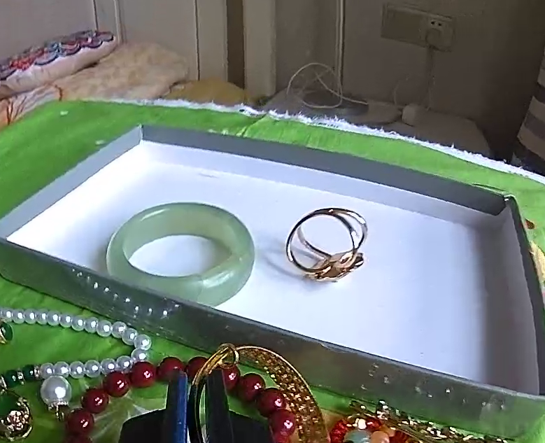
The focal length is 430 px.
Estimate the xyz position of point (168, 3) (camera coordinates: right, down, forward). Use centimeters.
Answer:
(-24.7, -58.4, 101.8)

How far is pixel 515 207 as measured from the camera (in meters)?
0.254

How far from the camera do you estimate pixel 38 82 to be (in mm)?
828

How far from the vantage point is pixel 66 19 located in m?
1.101

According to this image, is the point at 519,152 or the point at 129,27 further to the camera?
the point at 129,27

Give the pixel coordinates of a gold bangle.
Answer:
[285, 383]

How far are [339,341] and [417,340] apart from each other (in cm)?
3.9

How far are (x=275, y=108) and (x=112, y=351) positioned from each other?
82.0cm

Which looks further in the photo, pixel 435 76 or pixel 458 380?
pixel 435 76

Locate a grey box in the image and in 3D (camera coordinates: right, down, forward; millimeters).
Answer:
(434, 305), at (88, 42, 216)

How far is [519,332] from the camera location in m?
0.188

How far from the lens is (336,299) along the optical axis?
0.217 meters

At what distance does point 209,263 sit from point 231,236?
0.020m

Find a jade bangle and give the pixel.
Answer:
(180, 251)

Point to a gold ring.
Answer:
(327, 244)

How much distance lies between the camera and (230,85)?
3.455ft

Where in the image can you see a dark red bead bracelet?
(120, 384)

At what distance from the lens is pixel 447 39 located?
35.98 inches

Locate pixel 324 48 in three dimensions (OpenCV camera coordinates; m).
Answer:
(0.141, -0.429, 1.013)

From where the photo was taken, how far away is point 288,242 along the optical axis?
0.813ft

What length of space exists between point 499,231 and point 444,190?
0.047 m
